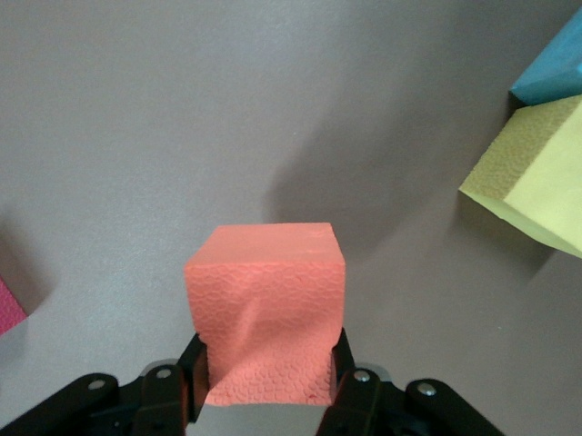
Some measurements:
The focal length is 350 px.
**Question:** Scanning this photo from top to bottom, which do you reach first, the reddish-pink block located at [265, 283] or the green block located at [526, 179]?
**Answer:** the green block

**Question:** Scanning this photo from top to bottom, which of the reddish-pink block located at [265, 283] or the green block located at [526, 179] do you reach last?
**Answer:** the reddish-pink block

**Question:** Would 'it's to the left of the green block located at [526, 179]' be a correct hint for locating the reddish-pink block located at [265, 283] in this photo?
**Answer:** yes

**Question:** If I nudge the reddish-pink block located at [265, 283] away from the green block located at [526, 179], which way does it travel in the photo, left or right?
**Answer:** left

